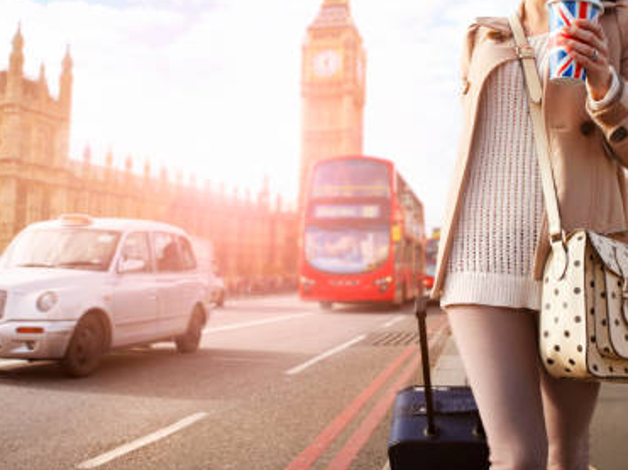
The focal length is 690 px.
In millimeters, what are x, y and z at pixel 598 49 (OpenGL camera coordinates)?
(646, 425, -1605)

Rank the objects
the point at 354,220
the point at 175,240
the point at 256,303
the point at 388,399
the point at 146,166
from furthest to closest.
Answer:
the point at 146,166 > the point at 256,303 > the point at 354,220 > the point at 175,240 > the point at 388,399

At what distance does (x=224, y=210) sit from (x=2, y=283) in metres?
56.7

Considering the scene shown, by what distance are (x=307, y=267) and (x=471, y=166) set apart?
1782 cm

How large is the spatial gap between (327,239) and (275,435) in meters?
15.0

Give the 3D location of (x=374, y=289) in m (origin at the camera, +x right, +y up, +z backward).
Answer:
(1.65, -1.50, -19.29)

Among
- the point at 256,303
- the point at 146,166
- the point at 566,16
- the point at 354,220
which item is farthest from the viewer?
the point at 146,166

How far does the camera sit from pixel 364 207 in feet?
63.6

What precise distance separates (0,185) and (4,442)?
40749 mm

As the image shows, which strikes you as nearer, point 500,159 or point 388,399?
point 500,159

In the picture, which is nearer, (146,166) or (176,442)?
(176,442)

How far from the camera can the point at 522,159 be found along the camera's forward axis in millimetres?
1829

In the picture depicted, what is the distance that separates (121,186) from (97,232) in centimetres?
4273

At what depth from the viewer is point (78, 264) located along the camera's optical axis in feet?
24.4

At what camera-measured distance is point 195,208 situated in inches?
2307

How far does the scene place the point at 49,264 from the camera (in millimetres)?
7417

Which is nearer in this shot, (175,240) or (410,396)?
(410,396)

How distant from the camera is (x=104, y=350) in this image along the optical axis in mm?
7140

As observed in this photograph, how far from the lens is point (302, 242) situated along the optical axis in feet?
65.4

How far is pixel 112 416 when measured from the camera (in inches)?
200

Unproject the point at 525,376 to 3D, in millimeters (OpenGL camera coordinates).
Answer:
(507, -339, -1741)

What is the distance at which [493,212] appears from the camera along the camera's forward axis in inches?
72.1

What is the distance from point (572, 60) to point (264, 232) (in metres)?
68.8
